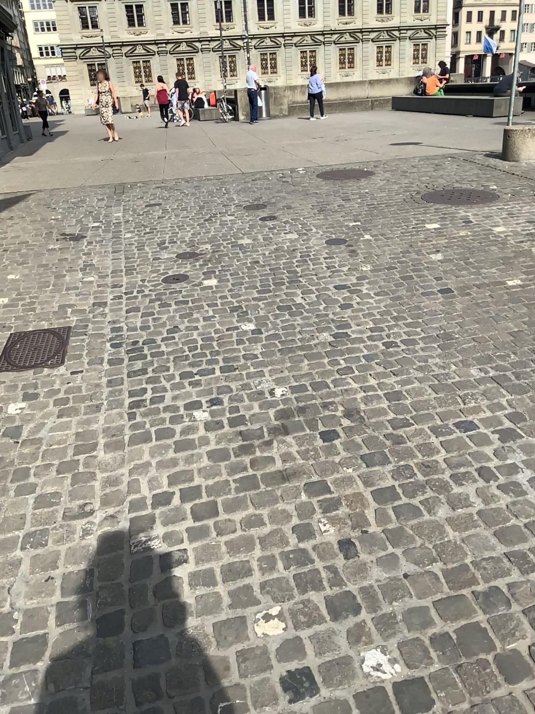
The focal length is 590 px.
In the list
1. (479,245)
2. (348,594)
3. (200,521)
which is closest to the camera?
(348,594)

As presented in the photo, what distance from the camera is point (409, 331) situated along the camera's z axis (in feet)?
10.8

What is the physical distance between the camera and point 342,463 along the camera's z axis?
2.34 metres

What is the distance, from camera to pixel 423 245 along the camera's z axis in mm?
4617

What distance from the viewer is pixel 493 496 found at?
209 centimetres

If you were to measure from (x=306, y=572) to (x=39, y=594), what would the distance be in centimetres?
84

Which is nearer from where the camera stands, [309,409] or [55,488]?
[55,488]

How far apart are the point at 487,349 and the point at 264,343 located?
118 cm

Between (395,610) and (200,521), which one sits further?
(200,521)

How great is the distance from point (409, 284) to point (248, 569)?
8.29ft

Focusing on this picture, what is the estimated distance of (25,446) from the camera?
255 centimetres

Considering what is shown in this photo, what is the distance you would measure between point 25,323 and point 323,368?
1.95 metres

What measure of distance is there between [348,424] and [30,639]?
144 centimetres

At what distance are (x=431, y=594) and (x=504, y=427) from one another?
954 millimetres

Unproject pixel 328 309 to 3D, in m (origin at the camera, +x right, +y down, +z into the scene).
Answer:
(0.39, -0.24, 3.66)

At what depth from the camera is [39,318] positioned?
3.80 meters

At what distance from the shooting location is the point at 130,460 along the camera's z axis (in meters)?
2.44

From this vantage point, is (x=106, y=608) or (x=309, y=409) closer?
(x=106, y=608)

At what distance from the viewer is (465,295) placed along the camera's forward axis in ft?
12.1

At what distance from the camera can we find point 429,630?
164 cm

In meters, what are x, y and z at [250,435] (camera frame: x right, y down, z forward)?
(-0.07, 0.37, 2.54)

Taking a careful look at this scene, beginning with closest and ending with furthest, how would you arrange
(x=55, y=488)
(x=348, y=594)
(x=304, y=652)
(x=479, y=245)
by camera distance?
(x=304, y=652), (x=348, y=594), (x=55, y=488), (x=479, y=245)

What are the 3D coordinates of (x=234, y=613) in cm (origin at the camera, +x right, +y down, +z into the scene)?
(-9, 78, 175)
